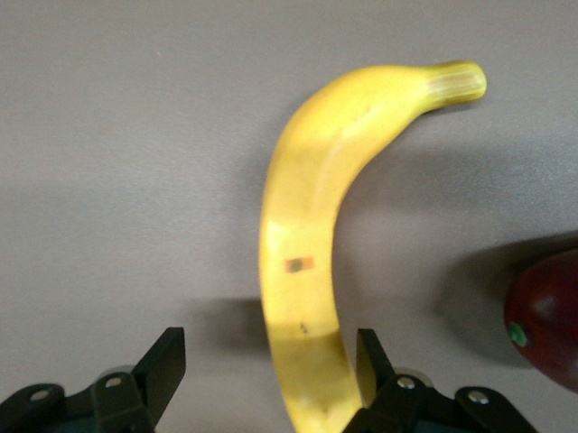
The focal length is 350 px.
Which way and how far, horizontally and vertically, to line the fingers up with the banana at pixel [302, 271]? Measure in cm. Round it. Return JSON. Positive means left and down. Answer: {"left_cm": -1, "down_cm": -4}
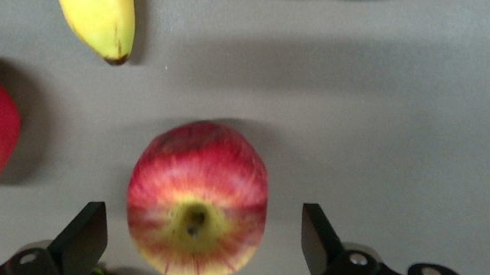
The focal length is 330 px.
Which way and how far, horizontally and vertically, to line the fingers up with the apple at pixel [196, 200]? Measure in cm. Round it. Return JSON. Count left and down as positive. Answer: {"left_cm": 0, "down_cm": -2}
